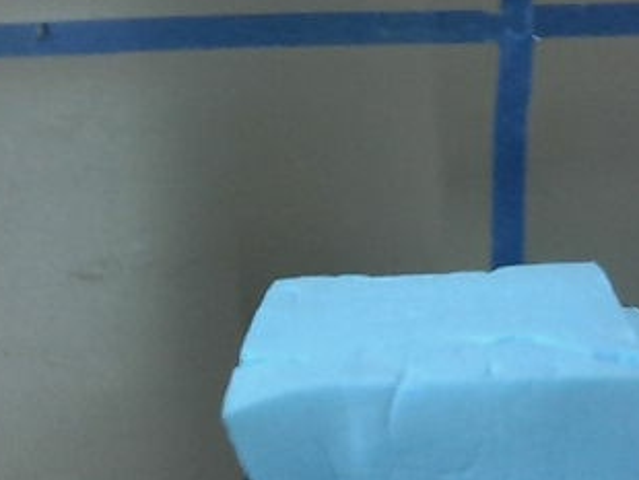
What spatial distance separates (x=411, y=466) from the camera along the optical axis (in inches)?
5.37

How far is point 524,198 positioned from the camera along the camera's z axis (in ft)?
0.937

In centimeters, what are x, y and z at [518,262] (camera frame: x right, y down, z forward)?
(6.1, 0.7, 29.0)

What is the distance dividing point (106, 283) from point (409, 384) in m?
0.179

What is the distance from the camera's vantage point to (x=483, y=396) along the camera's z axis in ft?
0.431

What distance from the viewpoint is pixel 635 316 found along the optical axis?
28.6 cm

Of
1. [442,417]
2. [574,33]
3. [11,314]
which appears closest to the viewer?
[442,417]

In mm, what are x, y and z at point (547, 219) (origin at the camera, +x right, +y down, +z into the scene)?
(69, -6, 287)

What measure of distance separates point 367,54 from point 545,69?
0.173 ft

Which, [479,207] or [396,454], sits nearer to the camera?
[396,454]

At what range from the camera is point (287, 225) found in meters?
0.290

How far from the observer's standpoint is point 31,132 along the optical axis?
0.941 ft

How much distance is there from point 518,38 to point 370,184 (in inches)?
2.44

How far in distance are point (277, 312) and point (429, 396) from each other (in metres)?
0.041

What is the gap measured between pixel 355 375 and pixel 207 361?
0.169 meters

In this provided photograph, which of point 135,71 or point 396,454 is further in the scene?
point 135,71

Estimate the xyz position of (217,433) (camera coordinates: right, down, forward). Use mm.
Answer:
(-31, 60, 304)

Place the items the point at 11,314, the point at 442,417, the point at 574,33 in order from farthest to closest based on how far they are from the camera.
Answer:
the point at 11,314, the point at 574,33, the point at 442,417

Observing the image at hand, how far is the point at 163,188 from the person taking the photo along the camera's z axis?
0.948 ft

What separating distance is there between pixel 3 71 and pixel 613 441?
21.7 centimetres

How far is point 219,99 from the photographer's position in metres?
0.283

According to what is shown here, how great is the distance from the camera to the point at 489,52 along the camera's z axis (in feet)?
0.909

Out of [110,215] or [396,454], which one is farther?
[110,215]
